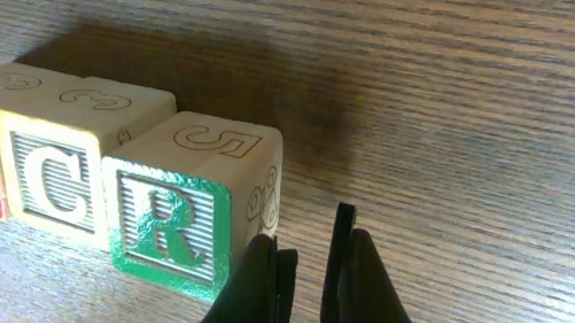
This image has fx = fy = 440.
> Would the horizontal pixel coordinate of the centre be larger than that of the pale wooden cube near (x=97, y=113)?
yes
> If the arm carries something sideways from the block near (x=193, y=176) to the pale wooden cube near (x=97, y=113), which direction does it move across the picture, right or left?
left
